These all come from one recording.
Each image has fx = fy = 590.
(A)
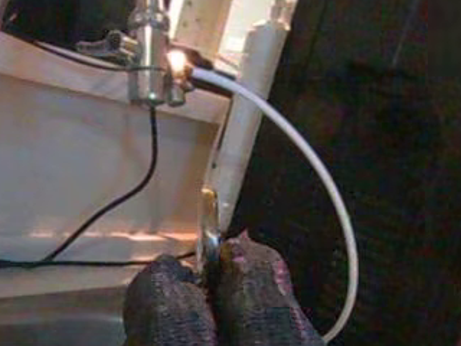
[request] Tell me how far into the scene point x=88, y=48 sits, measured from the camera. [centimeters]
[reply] 38.6cm
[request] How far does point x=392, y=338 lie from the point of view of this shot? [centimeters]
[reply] 55.4cm
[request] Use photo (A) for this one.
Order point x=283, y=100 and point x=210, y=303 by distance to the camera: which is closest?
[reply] point x=210, y=303
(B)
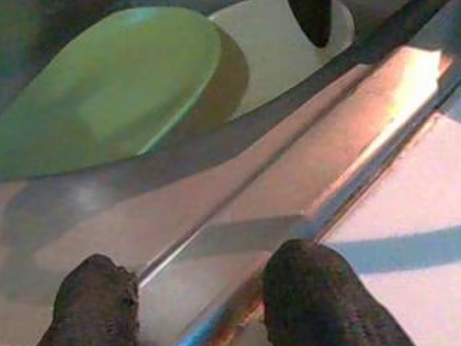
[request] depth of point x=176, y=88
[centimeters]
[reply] 35.8cm
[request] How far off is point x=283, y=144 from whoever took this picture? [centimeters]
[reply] 14.6cm
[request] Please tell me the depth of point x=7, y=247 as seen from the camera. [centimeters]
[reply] 13.1cm
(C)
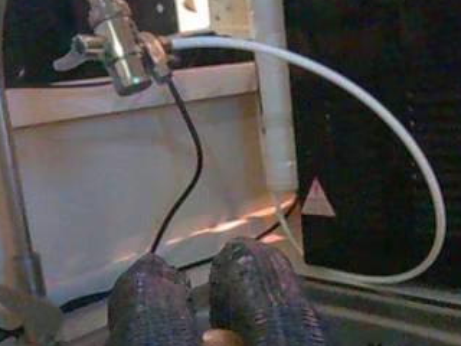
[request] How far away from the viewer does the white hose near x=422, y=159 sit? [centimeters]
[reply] 46.4cm
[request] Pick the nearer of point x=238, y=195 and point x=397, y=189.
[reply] point x=397, y=189
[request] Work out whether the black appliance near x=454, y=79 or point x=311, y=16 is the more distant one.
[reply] point x=311, y=16
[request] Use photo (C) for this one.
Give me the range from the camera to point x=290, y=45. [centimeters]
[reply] 62.7cm
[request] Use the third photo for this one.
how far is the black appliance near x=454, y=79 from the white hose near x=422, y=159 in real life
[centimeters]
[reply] 9.6cm
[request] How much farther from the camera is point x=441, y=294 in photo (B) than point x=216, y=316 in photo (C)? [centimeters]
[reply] 2.8cm
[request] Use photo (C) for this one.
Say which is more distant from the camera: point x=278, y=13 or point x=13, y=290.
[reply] point x=278, y=13
